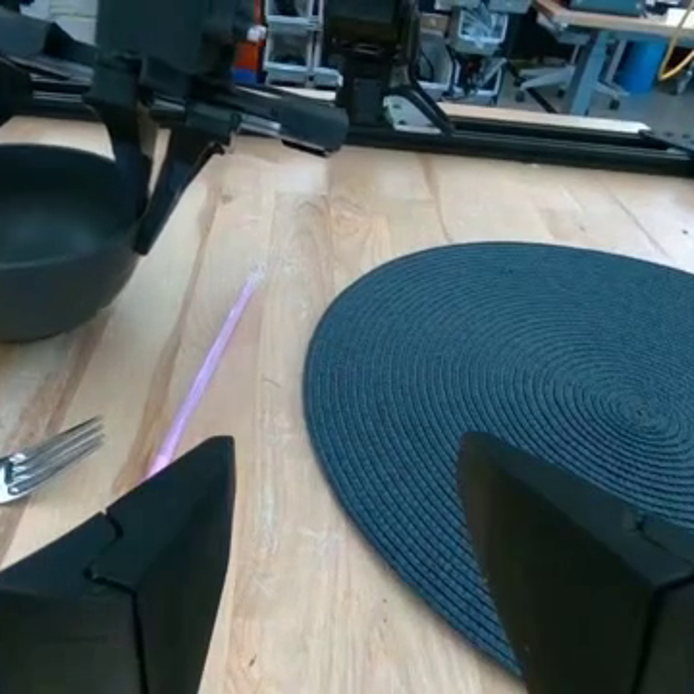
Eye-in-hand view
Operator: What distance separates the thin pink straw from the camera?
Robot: 0.336 m
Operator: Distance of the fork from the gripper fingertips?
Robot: 0.222 m
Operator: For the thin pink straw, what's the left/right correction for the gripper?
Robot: 0.058 m left
